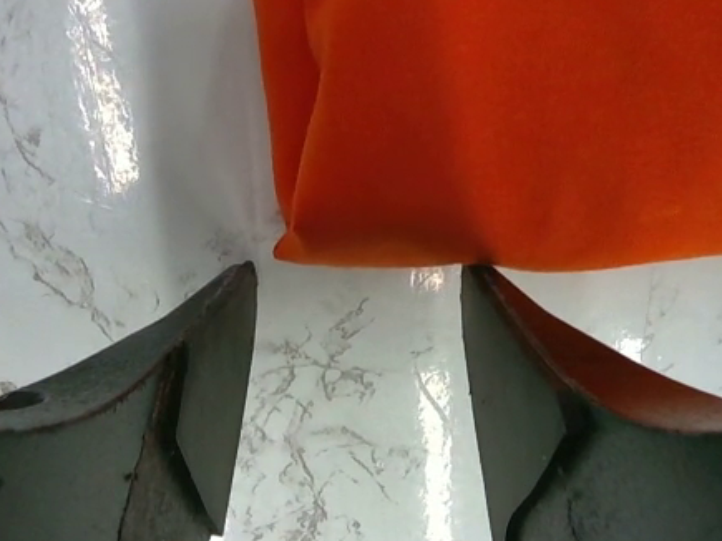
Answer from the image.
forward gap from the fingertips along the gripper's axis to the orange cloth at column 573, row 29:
2.0 cm
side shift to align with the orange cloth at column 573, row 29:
Right: 4.1 cm
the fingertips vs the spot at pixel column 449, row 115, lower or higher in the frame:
Lower
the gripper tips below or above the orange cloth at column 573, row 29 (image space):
Below
